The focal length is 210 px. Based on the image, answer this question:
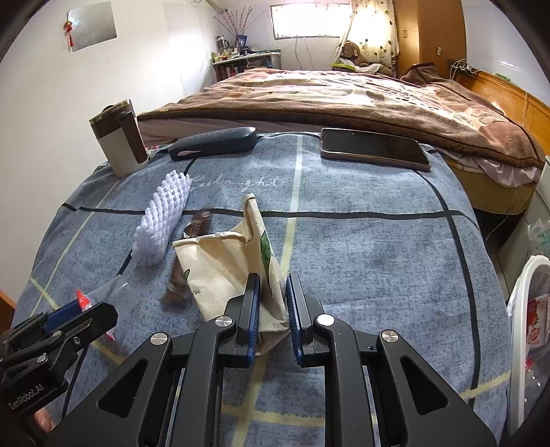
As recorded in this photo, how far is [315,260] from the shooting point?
0.154 m

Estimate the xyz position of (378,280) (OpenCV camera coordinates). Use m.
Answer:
(0.078, 0.037, 0.133)

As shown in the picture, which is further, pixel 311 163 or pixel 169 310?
pixel 311 163

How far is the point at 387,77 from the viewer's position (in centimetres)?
124.9

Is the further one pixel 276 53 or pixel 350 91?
pixel 276 53

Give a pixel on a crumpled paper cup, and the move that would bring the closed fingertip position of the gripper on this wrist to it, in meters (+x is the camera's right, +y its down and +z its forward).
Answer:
[227,272], offset (-0.027, -0.010, -0.002)

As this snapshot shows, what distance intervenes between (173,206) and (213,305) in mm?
119

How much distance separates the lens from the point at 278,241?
17.1cm

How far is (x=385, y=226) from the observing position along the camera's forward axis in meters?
0.163

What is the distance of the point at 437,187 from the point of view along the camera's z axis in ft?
0.586

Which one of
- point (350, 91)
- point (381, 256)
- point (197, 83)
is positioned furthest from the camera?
point (197, 83)

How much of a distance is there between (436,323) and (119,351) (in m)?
0.233

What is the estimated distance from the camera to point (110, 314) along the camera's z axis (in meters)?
0.100

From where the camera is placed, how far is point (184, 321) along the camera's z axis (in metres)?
0.132

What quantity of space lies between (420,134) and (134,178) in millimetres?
713

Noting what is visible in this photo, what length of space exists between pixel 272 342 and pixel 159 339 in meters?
0.065

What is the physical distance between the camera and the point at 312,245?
16.4cm

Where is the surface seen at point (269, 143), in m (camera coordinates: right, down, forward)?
(0.000, -0.120, 0.282)
